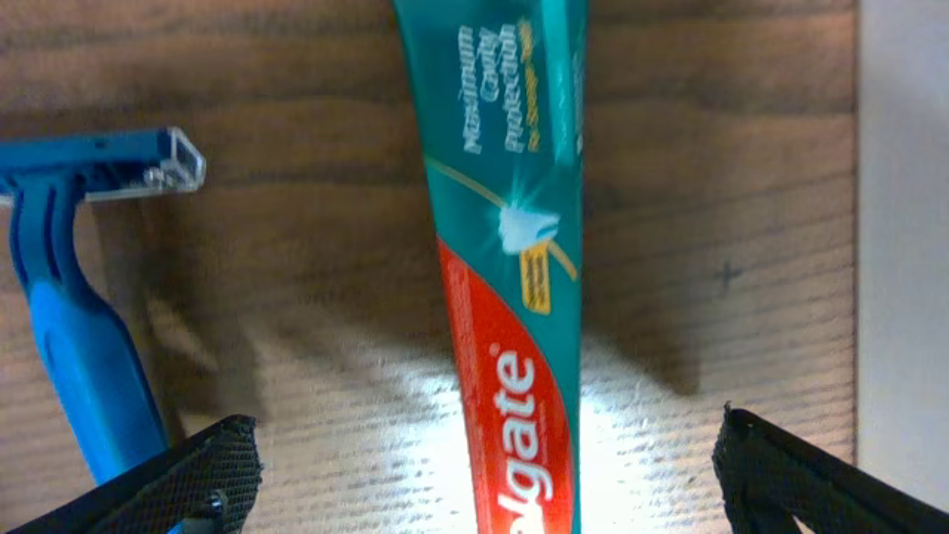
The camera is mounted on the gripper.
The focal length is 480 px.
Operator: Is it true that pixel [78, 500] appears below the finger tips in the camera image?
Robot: yes
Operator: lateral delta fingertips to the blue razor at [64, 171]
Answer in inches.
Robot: left 2.6
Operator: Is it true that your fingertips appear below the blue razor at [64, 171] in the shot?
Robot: yes
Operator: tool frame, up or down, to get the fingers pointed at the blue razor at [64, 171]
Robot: up
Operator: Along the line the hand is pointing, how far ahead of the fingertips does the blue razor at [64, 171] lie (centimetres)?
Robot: 0.6
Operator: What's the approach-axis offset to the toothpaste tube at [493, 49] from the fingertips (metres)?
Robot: 0.011
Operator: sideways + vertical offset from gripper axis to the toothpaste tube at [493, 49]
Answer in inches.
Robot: right 0.1, up 2.8
